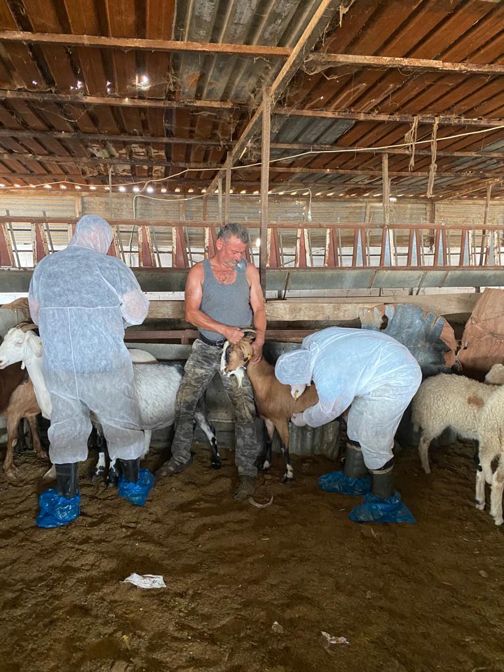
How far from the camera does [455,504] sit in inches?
140

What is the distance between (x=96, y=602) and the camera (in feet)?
7.80

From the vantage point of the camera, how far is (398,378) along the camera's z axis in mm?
3107

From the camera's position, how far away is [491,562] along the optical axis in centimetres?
285

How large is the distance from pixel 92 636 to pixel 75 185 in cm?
1214

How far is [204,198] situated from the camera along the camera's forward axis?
11.7 m

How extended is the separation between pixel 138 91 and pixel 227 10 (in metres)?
2.31

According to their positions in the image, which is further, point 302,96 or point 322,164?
point 322,164

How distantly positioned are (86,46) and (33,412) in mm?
3939

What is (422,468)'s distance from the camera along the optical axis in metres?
4.17

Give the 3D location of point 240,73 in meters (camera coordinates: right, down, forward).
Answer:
(-0.15, -3.38, 4.86)

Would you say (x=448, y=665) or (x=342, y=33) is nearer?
(x=448, y=665)

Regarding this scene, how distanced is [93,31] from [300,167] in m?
6.69

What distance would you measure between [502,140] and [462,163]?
5.90 feet

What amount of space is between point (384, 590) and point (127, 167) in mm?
10302

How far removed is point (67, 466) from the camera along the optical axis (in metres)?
3.22

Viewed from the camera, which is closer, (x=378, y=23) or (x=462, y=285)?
(x=378, y=23)

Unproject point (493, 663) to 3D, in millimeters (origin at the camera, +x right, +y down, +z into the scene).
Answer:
(1317, 1790, 2066)

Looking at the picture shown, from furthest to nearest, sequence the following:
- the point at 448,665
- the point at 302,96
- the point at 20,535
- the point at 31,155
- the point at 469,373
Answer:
the point at 31,155 > the point at 302,96 > the point at 469,373 > the point at 20,535 > the point at 448,665

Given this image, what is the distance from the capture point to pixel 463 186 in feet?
40.8

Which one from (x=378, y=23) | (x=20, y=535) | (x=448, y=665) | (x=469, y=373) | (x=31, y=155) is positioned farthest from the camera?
(x=31, y=155)

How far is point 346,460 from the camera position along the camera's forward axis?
3801 millimetres

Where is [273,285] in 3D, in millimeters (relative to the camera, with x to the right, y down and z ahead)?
(431, -1014, 7645)
